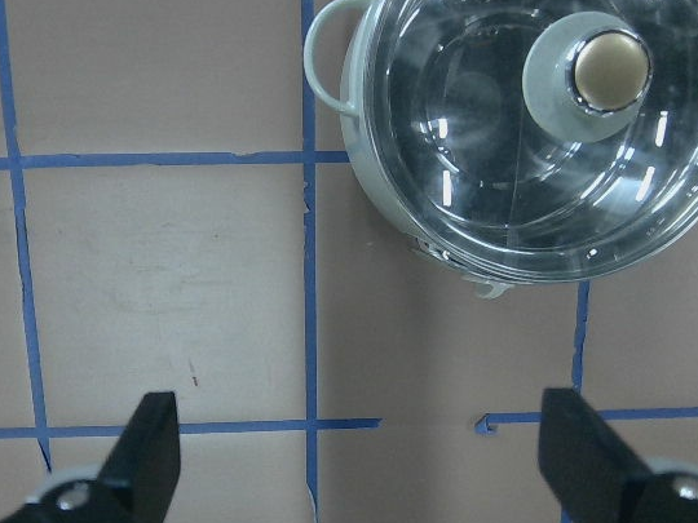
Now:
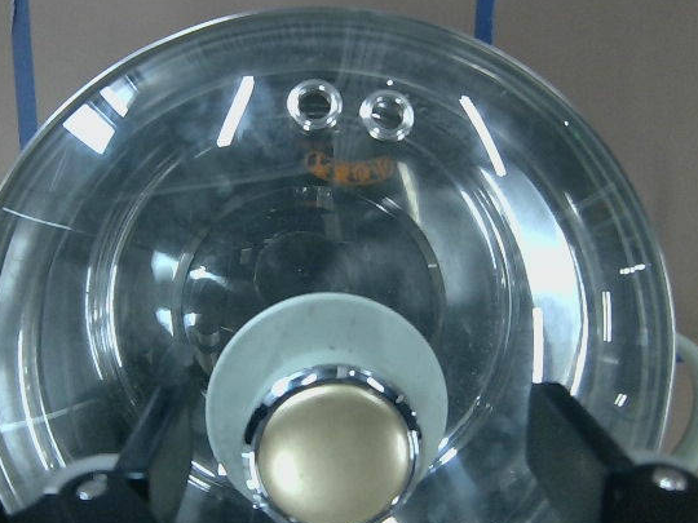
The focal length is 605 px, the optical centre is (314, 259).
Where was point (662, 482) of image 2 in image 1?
on the gripper
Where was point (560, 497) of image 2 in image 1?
on the gripper
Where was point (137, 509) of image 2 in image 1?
on the gripper
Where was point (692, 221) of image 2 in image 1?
out of view
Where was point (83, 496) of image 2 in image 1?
on the gripper
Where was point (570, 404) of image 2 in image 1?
on the gripper
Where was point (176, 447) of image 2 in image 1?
on the gripper
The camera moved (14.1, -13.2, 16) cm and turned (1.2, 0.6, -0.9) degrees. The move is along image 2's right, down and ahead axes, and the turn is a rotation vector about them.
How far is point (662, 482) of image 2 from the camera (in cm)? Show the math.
In image 1: it moves with the camera, so can't triangulate
Depth by eye ≈ 9.9 cm
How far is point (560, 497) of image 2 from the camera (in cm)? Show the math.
In image 1: it moves with the camera, so can't triangulate
Depth by eye ≈ 12.7 cm
